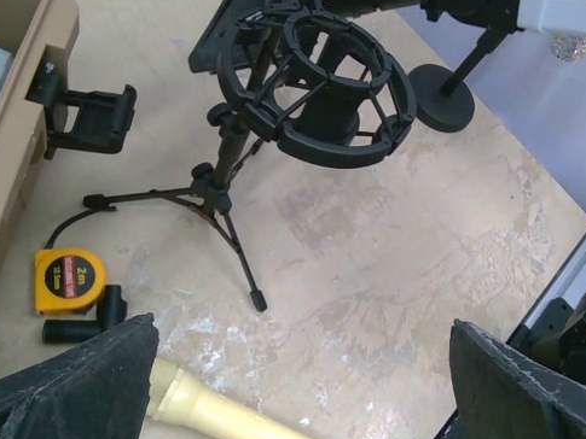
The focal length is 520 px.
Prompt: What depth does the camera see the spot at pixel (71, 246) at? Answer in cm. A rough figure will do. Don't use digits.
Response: forty-nine centimetres

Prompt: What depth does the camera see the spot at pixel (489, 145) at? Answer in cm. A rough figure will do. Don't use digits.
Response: seventy-three centimetres

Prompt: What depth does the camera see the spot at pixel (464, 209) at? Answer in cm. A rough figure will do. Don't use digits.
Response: sixty-six centimetres

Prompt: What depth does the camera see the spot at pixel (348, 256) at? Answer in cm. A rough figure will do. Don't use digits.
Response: fifty-eight centimetres

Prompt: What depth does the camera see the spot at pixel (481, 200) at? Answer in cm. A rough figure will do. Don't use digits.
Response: sixty-eight centimetres

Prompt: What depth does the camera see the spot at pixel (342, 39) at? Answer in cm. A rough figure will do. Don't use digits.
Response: twenty-six centimetres

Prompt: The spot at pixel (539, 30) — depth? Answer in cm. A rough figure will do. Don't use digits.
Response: thirty-five centimetres

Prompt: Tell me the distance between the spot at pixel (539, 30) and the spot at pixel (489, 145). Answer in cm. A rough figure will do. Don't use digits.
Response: forty centimetres

